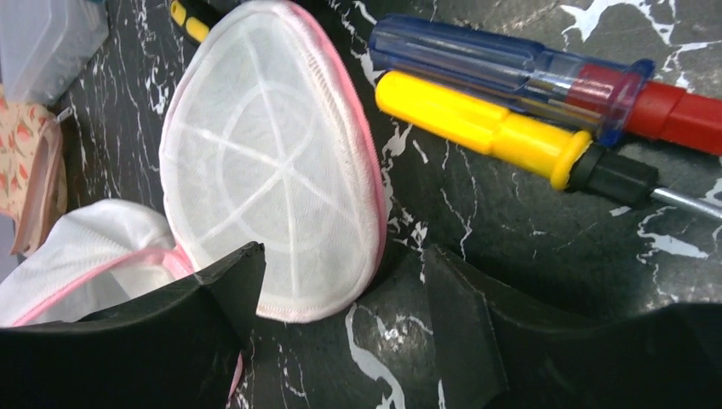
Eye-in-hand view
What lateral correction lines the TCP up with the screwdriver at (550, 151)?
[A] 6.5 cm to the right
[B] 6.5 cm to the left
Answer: A
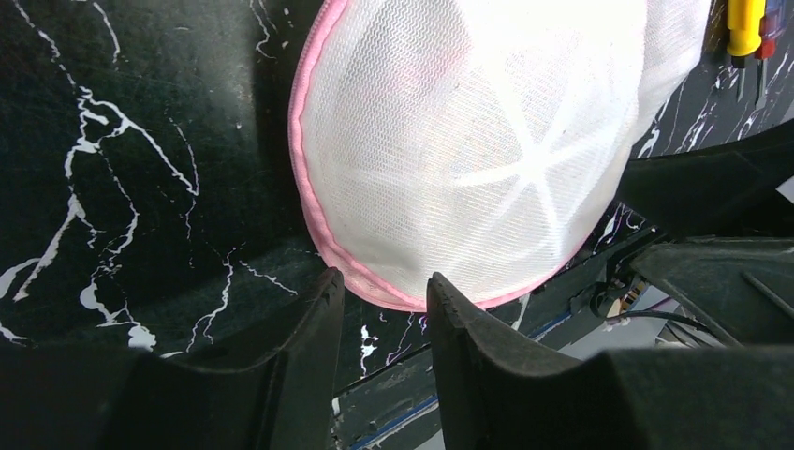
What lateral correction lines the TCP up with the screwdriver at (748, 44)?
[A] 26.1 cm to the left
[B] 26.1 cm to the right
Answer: B
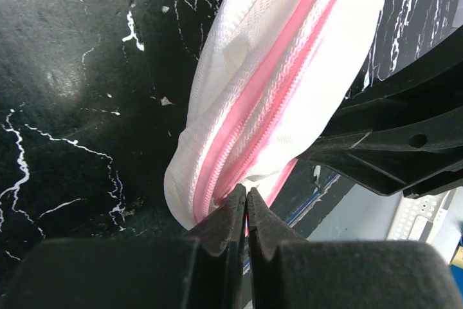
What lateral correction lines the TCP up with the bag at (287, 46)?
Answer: 1.7 cm to the right
